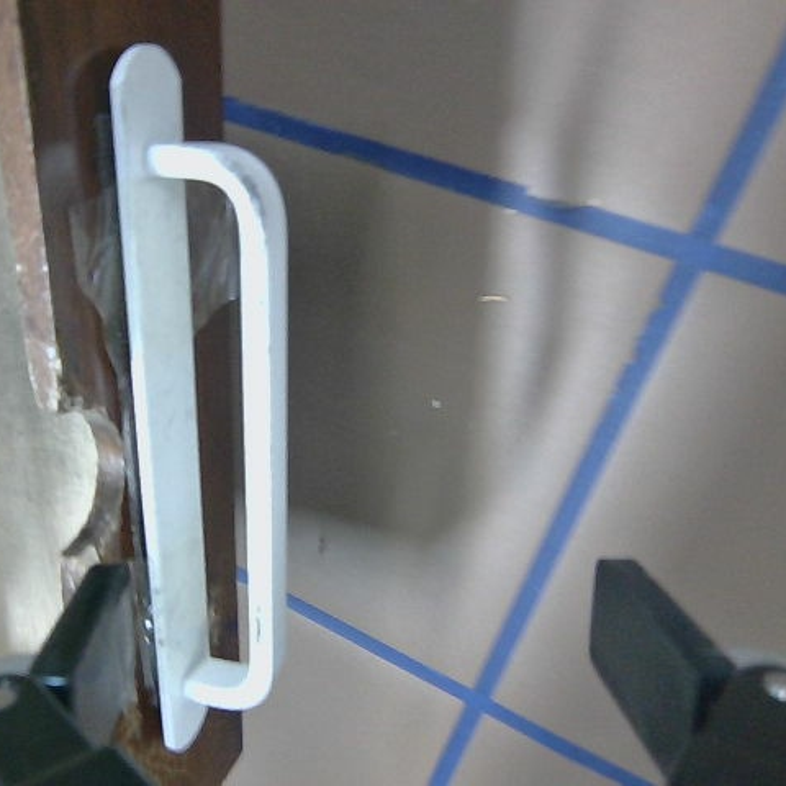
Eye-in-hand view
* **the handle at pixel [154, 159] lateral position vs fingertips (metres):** left: 0.05
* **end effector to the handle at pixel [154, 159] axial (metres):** 0.03
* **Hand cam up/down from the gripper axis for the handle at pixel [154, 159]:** up
